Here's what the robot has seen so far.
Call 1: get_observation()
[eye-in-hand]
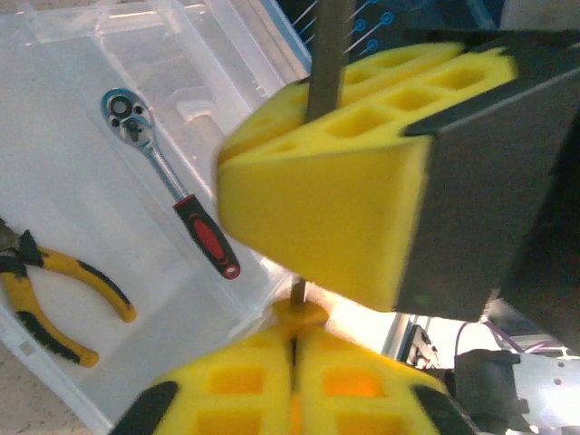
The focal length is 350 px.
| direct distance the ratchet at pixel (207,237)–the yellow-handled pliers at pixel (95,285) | 9.3 centimetres |
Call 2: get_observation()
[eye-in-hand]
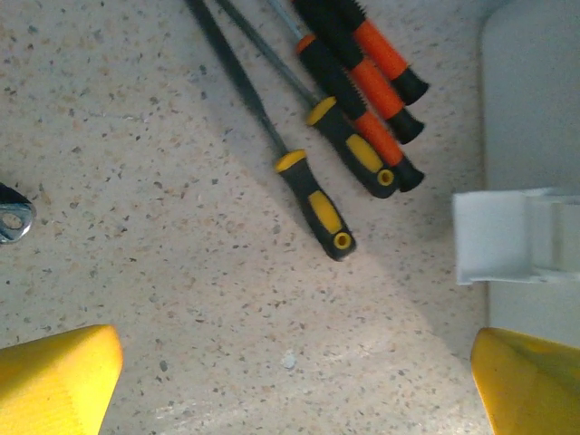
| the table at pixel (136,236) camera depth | 16.0 centimetres |
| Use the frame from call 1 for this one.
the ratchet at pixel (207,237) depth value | 24.4 centimetres |
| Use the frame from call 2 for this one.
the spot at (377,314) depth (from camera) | 20.2 centimetres |
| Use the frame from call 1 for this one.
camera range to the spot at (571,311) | 8.4 centimetres |
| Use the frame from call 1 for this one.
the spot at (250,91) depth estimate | 46.6 centimetres |
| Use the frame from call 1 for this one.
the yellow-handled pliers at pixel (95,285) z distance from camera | 25.7 centimetres |
